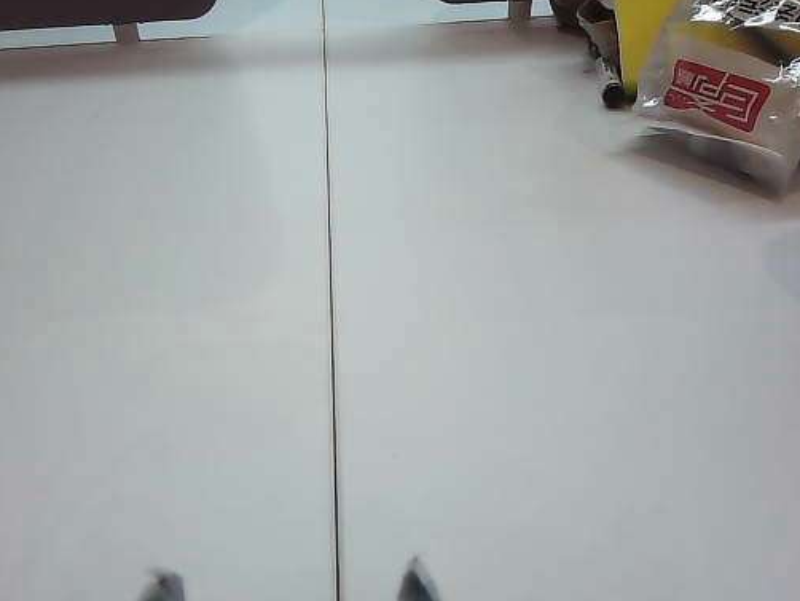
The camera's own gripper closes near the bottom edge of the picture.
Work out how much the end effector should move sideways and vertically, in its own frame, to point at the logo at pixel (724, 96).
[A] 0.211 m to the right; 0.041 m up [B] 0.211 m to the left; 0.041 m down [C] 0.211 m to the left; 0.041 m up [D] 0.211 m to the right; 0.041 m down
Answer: D
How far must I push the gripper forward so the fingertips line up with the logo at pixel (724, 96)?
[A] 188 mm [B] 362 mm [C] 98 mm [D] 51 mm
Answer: B
